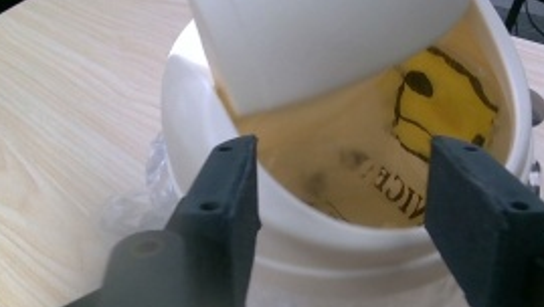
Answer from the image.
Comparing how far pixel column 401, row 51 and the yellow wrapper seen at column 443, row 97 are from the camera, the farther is the yellow wrapper seen at column 443, row 97.
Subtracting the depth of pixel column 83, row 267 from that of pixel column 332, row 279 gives -17.5 cm.
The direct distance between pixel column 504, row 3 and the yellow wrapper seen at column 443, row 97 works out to 150.0 cm.
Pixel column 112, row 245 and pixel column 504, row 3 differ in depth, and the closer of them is pixel column 112, row 245.
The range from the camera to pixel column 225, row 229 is 7.2 cm.
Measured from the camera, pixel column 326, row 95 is 12.8 cm away.
